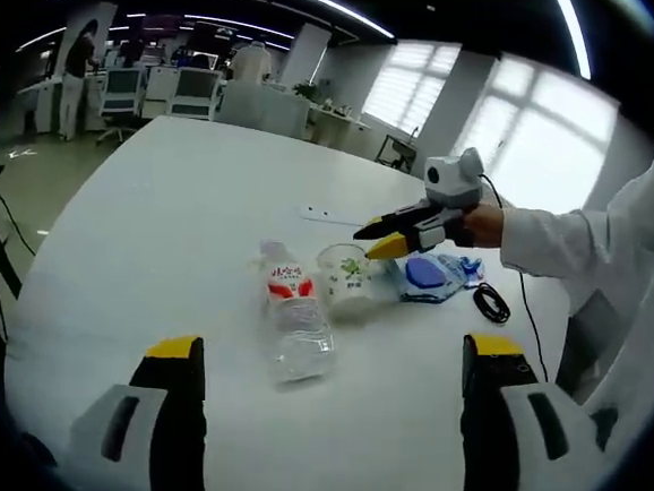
Measured from the camera, the white paper cup seen at (343, 263) is 29.2cm away.
The width across the white paper cup seen at (343, 263) works out to 5.6cm.
At full length, the white paper cup seen at (343, 263) measures close to 10.0cm.
